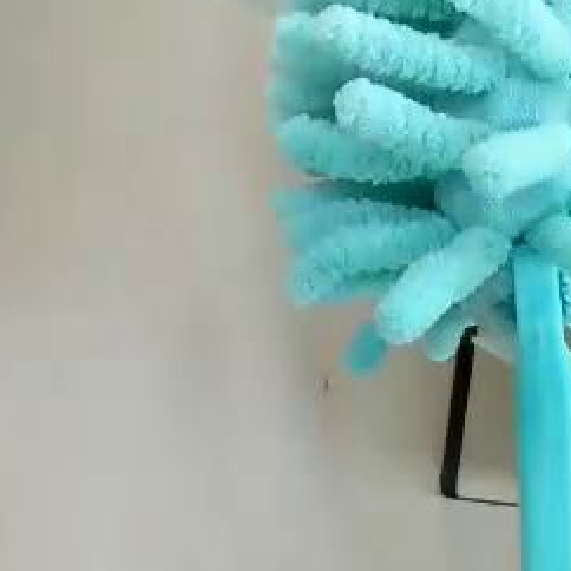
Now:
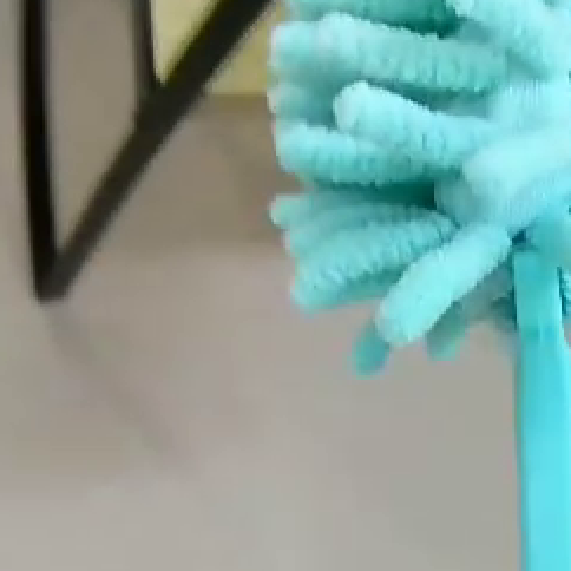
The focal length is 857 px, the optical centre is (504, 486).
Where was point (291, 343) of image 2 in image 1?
hidden
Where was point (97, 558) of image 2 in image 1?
out of view
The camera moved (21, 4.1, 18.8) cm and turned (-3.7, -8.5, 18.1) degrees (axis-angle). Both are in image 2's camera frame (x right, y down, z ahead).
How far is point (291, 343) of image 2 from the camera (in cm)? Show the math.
In image 1: hidden, so can't triangulate
Depth by eye ≈ 35.4 cm
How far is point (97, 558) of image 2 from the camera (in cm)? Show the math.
In image 1: out of view, so can't triangulate
Depth by eye ≈ 29.7 cm
